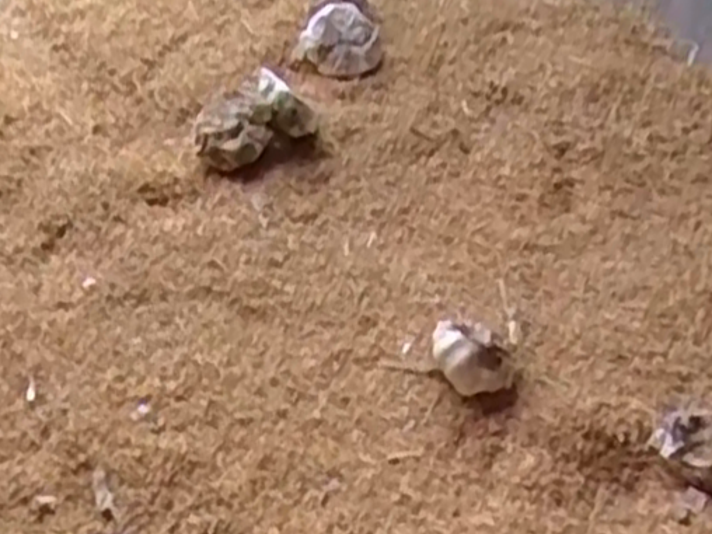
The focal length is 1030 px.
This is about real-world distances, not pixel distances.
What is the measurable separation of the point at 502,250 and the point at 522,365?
124 millimetres

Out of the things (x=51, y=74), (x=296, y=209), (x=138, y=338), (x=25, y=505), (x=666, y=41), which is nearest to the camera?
(x=25, y=505)

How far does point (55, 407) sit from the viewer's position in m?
0.772

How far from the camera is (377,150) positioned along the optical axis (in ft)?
3.190

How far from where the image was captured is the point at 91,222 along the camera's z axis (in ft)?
2.926

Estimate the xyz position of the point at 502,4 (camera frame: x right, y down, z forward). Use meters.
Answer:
(0.160, -0.287, 1.138)

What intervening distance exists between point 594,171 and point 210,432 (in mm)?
452

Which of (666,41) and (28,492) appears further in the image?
(666,41)

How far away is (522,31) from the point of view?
3.652ft

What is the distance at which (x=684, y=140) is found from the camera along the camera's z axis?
3.402 ft

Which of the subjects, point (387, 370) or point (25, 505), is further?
point (387, 370)

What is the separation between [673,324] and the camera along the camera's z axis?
0.861m

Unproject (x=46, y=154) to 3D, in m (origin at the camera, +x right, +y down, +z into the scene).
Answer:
(-0.282, -0.102, 0.936)

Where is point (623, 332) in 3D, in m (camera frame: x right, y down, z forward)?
(0.215, 0.053, 0.840)

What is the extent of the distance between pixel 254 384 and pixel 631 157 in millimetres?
450

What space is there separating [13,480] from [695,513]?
0.488 m

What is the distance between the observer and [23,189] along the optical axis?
2.975 feet

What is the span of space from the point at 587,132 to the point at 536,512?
421mm

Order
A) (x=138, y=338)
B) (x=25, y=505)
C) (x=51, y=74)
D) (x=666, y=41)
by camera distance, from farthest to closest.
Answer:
(x=666, y=41) > (x=51, y=74) > (x=138, y=338) > (x=25, y=505)

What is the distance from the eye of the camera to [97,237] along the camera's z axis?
885 millimetres

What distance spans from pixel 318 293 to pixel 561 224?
0.767 ft

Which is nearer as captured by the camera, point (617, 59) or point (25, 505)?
point (25, 505)

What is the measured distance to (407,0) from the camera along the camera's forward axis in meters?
1.116
